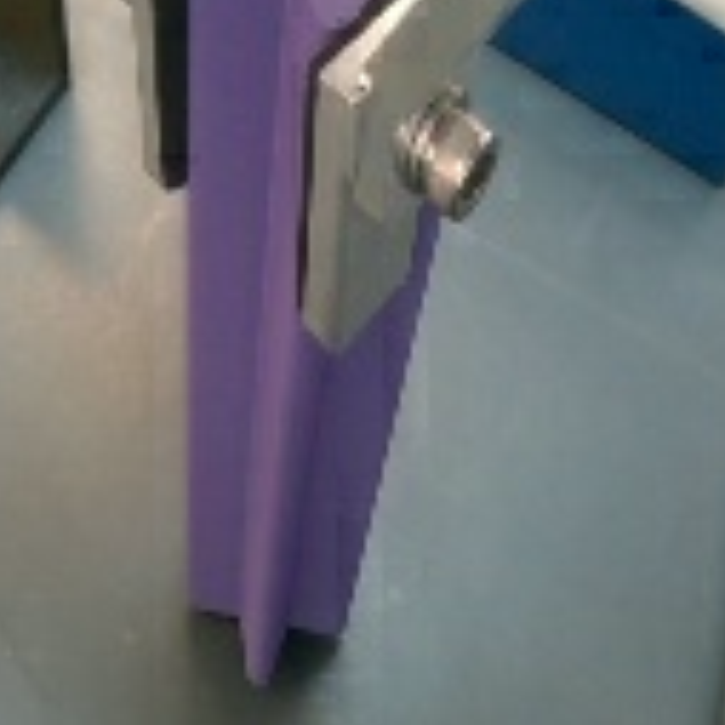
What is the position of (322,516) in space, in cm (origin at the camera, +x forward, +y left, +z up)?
(19.6, 0.9, -2.5)

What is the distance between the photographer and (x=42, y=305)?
0.27m

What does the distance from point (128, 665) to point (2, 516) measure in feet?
0.16

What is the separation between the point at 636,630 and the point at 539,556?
0.097 ft

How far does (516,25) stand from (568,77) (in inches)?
0.95

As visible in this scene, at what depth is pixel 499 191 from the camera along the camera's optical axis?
32.6 cm

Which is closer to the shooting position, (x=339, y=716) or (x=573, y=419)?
(x=339, y=716)

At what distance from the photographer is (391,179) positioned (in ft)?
0.38

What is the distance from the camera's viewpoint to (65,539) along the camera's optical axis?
9.43 inches

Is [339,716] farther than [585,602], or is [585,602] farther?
[585,602]

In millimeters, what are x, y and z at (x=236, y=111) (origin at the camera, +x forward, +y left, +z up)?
(142, 20, 30)

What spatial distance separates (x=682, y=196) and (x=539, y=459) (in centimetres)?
10.8

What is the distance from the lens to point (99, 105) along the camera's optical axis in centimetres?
31.2

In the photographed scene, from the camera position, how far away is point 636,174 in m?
0.34

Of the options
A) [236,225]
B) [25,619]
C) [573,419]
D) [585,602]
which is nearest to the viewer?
[236,225]

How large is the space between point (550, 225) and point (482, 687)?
132 millimetres

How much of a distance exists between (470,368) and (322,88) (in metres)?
0.18

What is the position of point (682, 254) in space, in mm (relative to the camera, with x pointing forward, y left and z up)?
(327, -109, 28)

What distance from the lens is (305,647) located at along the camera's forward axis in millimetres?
239

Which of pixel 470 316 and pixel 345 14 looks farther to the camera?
pixel 470 316

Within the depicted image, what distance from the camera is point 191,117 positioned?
0.14 meters

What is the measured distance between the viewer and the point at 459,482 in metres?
0.27

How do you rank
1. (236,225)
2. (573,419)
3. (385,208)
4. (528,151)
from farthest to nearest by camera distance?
(528,151) → (573,419) → (236,225) → (385,208)
